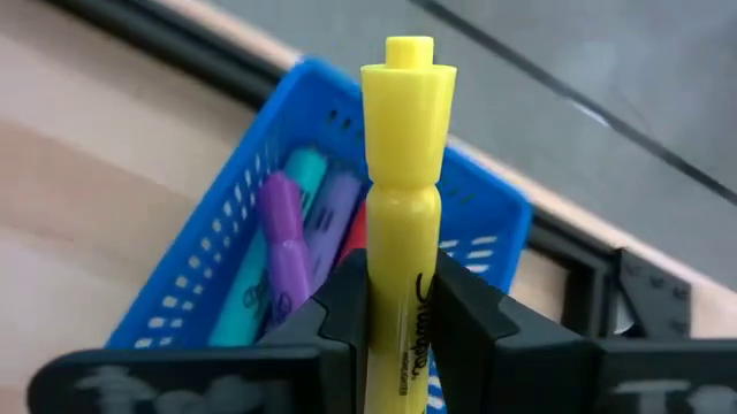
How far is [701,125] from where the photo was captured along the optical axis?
5.074 ft

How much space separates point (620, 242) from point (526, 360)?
0.25m

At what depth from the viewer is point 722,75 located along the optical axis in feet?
5.57

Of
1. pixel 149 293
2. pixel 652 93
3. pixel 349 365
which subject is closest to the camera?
pixel 349 365

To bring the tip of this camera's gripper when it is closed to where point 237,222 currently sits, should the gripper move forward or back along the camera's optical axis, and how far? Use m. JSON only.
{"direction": "forward", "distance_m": 0.034}

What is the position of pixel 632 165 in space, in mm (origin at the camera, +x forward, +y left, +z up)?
(1334, -958, 140)

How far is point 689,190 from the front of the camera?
140.9 centimetres

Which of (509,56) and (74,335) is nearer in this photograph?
(74,335)

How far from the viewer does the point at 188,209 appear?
173mm

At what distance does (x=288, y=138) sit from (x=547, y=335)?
0.427 ft

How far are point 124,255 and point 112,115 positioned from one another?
65mm

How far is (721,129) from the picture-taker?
5.212ft

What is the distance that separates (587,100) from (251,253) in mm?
1522

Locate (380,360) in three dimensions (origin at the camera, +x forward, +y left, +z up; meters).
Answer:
(0.090, -0.003, -0.038)

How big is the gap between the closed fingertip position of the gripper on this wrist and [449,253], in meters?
0.09

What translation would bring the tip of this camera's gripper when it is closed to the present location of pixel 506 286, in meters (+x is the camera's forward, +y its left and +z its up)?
(0.045, -0.047, -0.016)

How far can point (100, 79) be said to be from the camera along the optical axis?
17.2cm

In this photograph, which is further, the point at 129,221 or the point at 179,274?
the point at 129,221

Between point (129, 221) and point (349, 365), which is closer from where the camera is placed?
point (349, 365)

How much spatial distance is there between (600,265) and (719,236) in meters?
1.67

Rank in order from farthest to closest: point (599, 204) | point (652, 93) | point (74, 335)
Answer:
point (652, 93), point (599, 204), point (74, 335)

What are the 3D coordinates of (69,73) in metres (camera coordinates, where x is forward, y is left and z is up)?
(0.168, 0.135, 0.060)

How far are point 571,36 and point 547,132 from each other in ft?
1.55

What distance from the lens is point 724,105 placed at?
164.3 cm

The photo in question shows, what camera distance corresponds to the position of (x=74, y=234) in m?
0.15

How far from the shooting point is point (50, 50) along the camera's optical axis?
167 mm

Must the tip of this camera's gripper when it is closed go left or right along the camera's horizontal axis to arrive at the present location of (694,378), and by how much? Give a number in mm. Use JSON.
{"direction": "right", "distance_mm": 20}
